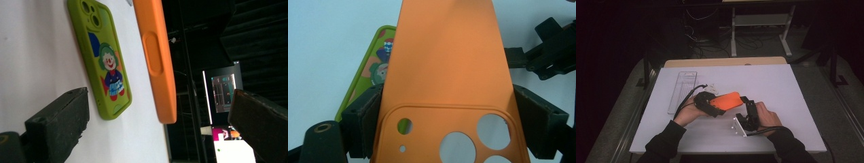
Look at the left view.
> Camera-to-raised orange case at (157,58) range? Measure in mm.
81 mm
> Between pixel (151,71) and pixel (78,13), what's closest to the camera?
Pixel (151,71)
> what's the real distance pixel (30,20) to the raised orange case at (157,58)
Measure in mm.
111 mm
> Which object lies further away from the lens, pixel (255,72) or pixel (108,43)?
Pixel (255,72)
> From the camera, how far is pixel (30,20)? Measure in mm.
117 mm
